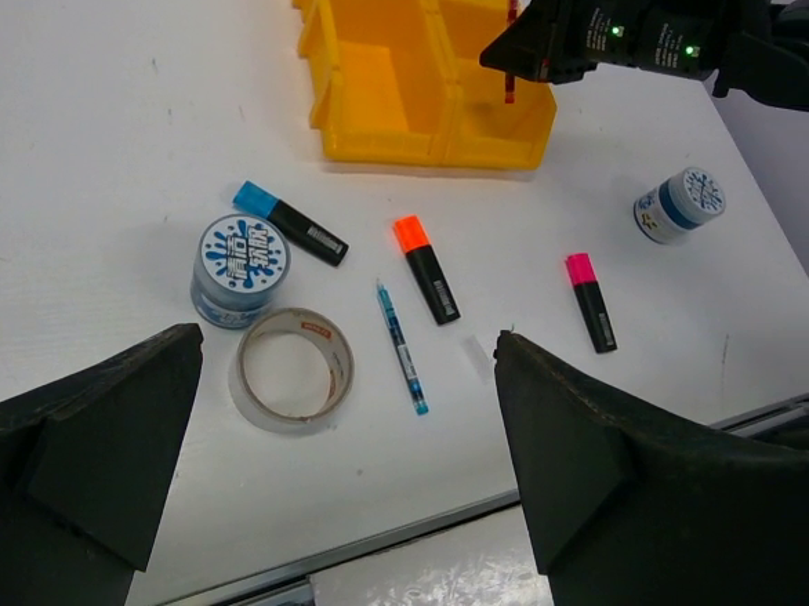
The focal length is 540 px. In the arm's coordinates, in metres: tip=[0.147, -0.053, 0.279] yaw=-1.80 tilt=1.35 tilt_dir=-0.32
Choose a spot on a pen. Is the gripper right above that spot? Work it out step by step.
Pen: pixel (387, 308)
Going straight down, the gripper lands at: (218, 459)
Offset right in the picture ≈ 0.126 m
Offset up in the picture ≈ 0.132 m
Picture right, in the arm's axes = (cos(yaw), sin(yaw)) = (cos(-1.80), sin(-1.80)) = (-0.227, -0.974)
Picture up, in the arm's axes = (-sin(yaw), cos(yaw)) = (0.974, -0.227)
Move = offset right * picture right + offset up * picture up = 0.126 * (-0.227, -0.974) + 0.132 * (0.974, -0.227) = (0.100, -0.153) m
Target = tip + move = (0.147, -0.053) + (0.100, -0.153) = (0.247, -0.206) m
Distance to move = sqrt(0.100^2 + (-0.153)^2) = 0.183 m
Lined up (within 0.02 m)? 0.183 >= 0.02, so no
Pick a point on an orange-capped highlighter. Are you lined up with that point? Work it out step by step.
Orange-capped highlighter: pixel (414, 243)
Going straight down, the gripper lands at: (218, 459)
Offset right in the picture ≈ 0.150 m
Offset up in the picture ≈ 0.195 m
Picture right, in the arm's axes = (cos(yaw), sin(yaw)) = (cos(-1.80), sin(-1.80)) = (-0.227, -0.974)
Picture up, in the arm's axes = (-sin(yaw), cos(yaw)) = (0.974, -0.227)
Move = offset right * picture right + offset up * picture up = 0.150 * (-0.227, -0.974) + 0.195 * (0.974, -0.227) = (0.156, -0.190) m
Target = tip + move = (0.147, -0.053) + (0.156, -0.190) = (0.303, -0.243) m
Distance to move = sqrt(0.156^2 + (-0.190)^2) = 0.246 m
Lined up (within 0.02 m)? 0.246 >= 0.02, so no
